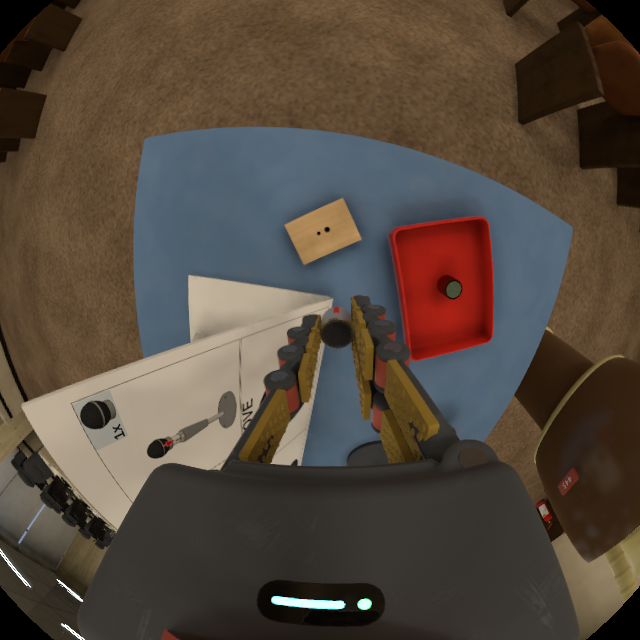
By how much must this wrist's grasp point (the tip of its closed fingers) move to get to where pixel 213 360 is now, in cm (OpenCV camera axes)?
(-8.8, 1.8, 0.1)

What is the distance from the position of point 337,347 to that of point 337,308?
2.9 cm

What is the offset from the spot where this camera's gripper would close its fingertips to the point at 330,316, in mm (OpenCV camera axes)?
(-4, -13, 4)

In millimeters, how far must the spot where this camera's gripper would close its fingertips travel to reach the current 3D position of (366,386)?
54

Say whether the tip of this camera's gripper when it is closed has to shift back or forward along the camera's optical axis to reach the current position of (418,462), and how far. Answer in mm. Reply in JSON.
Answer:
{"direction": "back", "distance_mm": 118}

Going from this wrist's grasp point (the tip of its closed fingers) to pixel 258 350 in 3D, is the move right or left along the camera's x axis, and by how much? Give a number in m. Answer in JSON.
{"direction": "left", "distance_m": 0.064}

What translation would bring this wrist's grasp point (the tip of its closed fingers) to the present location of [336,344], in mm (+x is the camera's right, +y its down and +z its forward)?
(0, 6, 6)

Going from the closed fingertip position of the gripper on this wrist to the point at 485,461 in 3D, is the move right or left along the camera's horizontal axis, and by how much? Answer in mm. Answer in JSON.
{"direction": "right", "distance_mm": 27}

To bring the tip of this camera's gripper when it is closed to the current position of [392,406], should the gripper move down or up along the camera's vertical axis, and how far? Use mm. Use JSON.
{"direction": "down", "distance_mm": 22}

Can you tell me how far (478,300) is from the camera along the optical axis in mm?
283

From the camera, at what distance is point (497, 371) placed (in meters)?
0.32

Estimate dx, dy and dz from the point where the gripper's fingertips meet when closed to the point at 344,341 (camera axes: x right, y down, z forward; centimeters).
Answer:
(0.6, 0.4, 0.4)

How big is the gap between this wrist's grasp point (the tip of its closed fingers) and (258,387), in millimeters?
106

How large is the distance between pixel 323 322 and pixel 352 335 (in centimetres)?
2.2

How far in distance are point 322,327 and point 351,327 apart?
20 mm

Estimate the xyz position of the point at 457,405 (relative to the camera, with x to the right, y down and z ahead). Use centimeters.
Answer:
(22.4, 13.9, 35.1)

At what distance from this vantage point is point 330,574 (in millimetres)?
25

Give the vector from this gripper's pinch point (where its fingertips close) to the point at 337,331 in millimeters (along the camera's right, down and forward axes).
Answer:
(1, -3, 2)

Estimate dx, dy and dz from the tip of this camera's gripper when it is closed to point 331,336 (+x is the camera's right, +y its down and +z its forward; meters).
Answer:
(-0.003, 0.000, 0.004)

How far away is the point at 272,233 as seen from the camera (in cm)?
27.6
